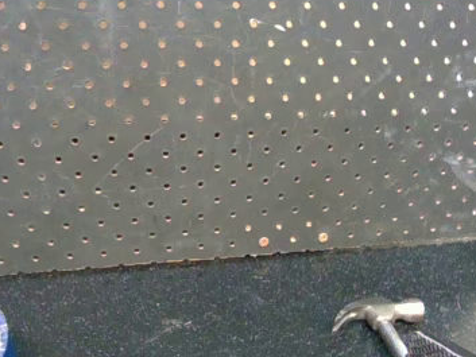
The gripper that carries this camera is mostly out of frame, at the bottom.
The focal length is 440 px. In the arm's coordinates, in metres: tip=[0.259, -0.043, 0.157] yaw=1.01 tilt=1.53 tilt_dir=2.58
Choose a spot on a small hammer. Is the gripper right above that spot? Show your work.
Small hammer: pixel (382, 310)
Where the gripper would land: below the picture
Error right in the picture ≈ 0.123 m
Error up in the picture ≈ 0.153 m
Picture right, in the arm's axes = (cos(yaw), sin(yaw)) = (cos(1.01), sin(1.01)) = (0.532, 0.847)
Picture up, in the arm's axes = (-sin(yaw), cos(yaw)) = (-0.847, 0.532)
Move = error right * picture right + error up * picture up = 0.123 * (0.532, 0.847) + 0.153 * (-0.847, 0.532) = (-0.064, 0.186) m
New position = tip + move = (0.259, -0.043) + (-0.064, 0.186) = (0.195, 0.143) m
Length of the move = sqrt((-0.064)^2 + 0.186^2) = 0.197 m
Lined up (within 0.02 m)? 0.197 >= 0.02, so no
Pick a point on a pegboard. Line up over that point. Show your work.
Pegboard: pixel (103, 112)
Where the gripper would land: below the picture
Error right in the picture ≈ -0.073 m
Error up in the picture ≈ 0.225 m
Picture right, in the arm's axes = (cos(yaw), sin(yaw)) = (cos(1.01), sin(1.01)) = (0.532, 0.847)
Picture up, in the arm's axes = (-sin(yaw), cos(yaw)) = (-0.847, 0.532)
Move = error right * picture right + error up * picture up = -0.073 * (0.532, 0.847) + 0.225 * (-0.847, 0.532) = (-0.229, 0.058) m
New position = tip + move = (0.259, -0.043) + (-0.229, 0.058) = (0.030, 0.015) m
Length of the move = sqrt((-0.229)^2 + 0.058^2) = 0.236 m
Lined up before the move (within 0.02 m)? 0.236 >= 0.02, so no
